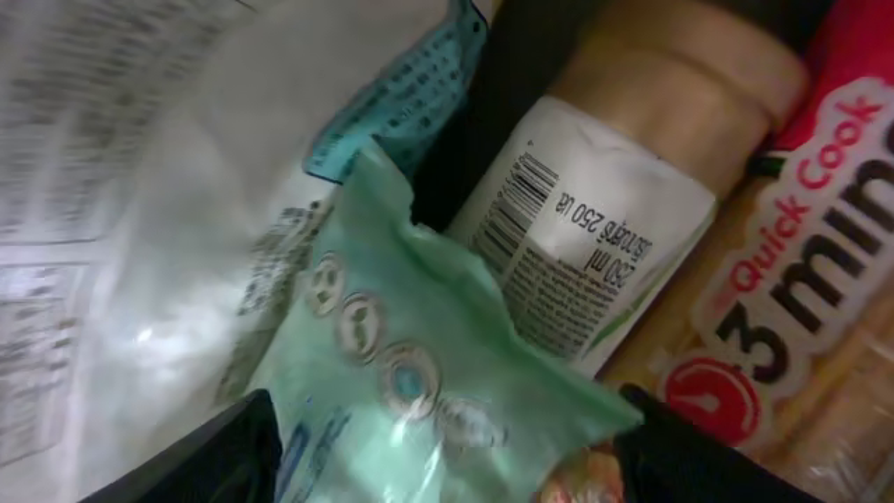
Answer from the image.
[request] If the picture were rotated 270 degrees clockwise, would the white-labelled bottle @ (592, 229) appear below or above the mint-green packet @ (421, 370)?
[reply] Above.
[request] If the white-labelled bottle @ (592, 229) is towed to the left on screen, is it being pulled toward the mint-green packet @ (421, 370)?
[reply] Yes.
